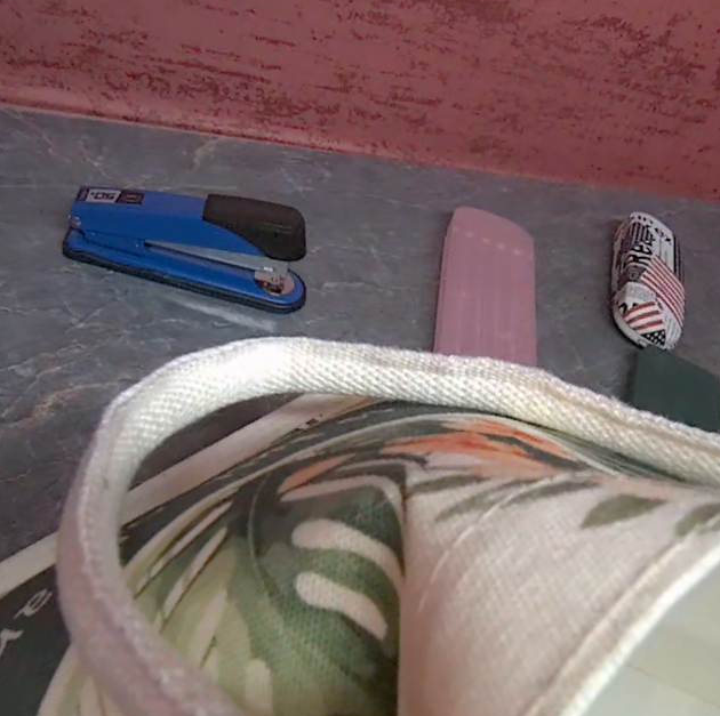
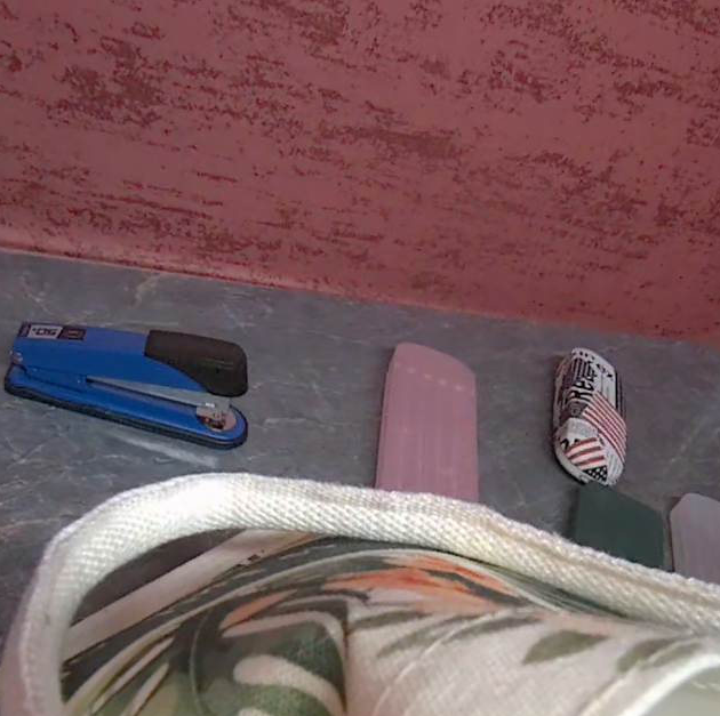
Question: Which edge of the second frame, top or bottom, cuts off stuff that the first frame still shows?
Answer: bottom

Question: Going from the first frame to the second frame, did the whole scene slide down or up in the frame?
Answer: down

